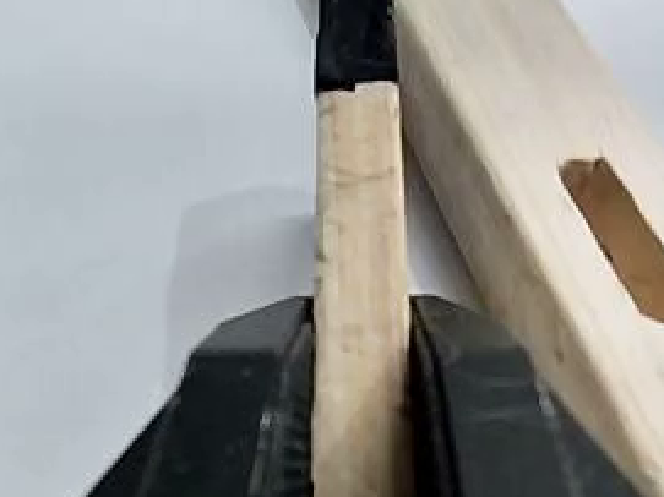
How much distance separates the camera from the thin crossbar @ (361, 192)?
(a) 10 cm
(b) 21 cm
(c) 46 cm
-> (a)
Give me the depth of the spot at pixel (376, 459).
(a) 8 cm
(b) 12 cm
-> (a)
The spot at pixel (290, 204) is further than the spot at pixel (6, 454) by how much? A rough figure will do.
-> 3 cm
